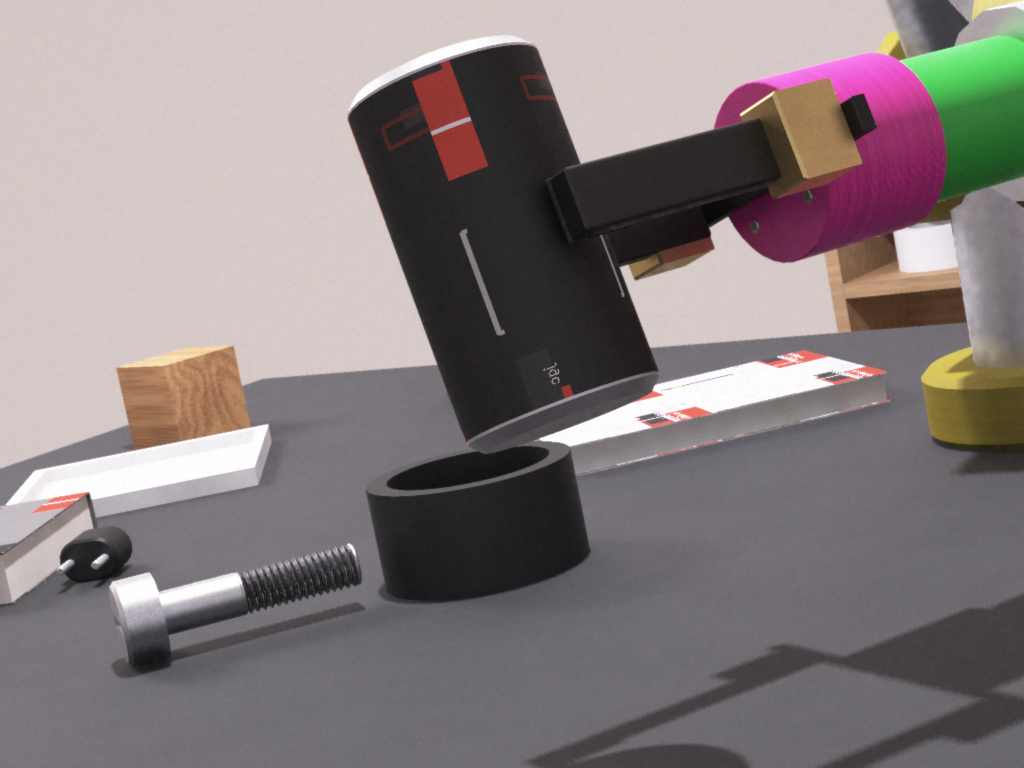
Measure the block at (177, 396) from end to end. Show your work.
True span ≈ 8.3 cm
Edges: (125, 407), (241, 383)
Span in pixels = √((241 − 125)² + (407 − 383)²) = 118 px
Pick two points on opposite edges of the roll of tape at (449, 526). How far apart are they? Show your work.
True span ≈ 9.3 cm
Edges: (376, 541), (580, 500)
Span in pixels = √((580 − 376)² + (541 − 500)²) = 208 px
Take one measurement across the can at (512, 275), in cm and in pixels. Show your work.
True span ≈ 12.6 cm
Edges: (429, 53), (570, 427)
Span in pixels = √((570 − 429)² + (427 − 53)²) = 400 px
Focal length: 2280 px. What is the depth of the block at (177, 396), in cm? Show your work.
Distance from the camera = focal length × true span / span in pixels = 2280 × 8.3 / 118 = 160.4 cm
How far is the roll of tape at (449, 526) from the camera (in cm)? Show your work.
Distance from the camera = focal length × true span / span in pixels = 2280 × 9.3 / 208 = 101.9 cm
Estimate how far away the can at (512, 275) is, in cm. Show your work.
Distance from the camera = focal length × true span / span in pixels = 2280 × 12.6 / 400 = 71.8 cm
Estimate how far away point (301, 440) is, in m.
1.518
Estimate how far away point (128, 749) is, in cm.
86.8
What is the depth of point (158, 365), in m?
1.573
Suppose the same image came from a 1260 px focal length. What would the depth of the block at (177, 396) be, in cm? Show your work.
Distance from the camera = focal length × true span / span in pixels = 1260 × 8.3 / 118 = 88.6 cm
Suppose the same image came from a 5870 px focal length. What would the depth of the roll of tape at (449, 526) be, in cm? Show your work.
Distance from the camera = focal length × true span / span in pixels = 5870 × 9.3 / 208 = 262.5 cm
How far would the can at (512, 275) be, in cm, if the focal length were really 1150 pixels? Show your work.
Distance from the camera = focal length × true span / span in pixels = 1150 × 12.6 / 400 = 36.2 cm
